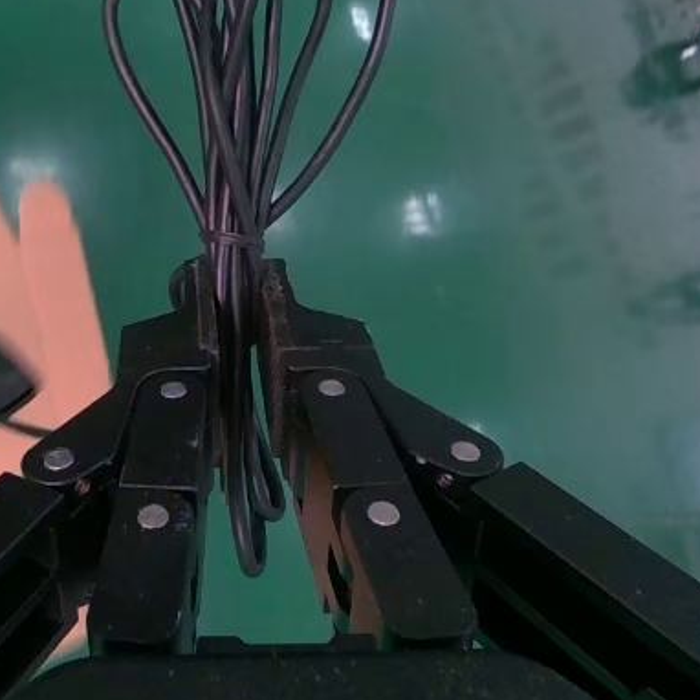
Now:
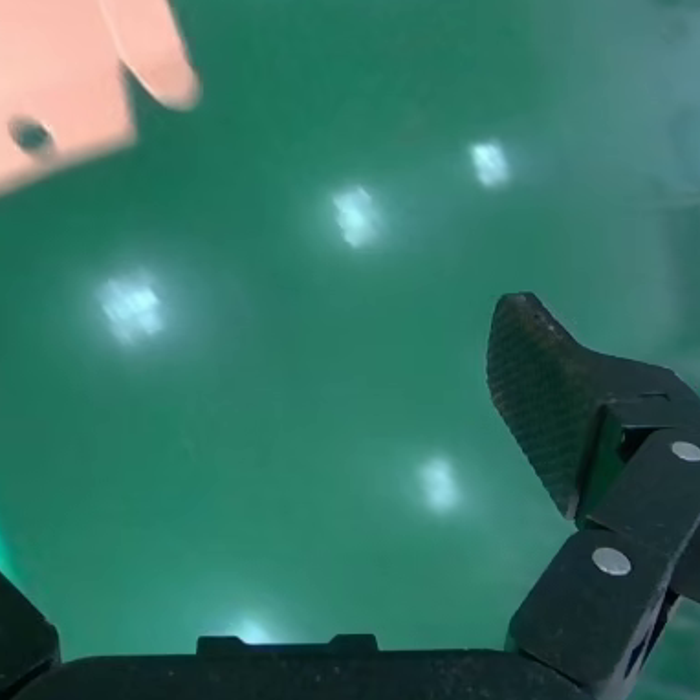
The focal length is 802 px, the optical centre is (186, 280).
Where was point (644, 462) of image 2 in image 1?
on the gripper
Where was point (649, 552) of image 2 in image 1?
on the gripper
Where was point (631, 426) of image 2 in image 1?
on the gripper
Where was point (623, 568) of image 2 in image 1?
on the gripper
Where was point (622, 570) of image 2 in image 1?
on the gripper
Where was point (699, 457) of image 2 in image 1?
on the gripper
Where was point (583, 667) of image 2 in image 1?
on the gripper
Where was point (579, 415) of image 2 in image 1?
on the gripper
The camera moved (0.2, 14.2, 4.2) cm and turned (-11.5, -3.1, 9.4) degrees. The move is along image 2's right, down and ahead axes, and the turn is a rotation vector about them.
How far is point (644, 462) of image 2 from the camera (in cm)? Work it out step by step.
Same point in image 1: it moves with the camera, so can't triangulate
Estimated depth ~ 9.6 cm
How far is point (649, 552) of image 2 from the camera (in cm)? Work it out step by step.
Same point in image 1: it moves with the camera, so can't triangulate
Estimated depth ~ 8.2 cm
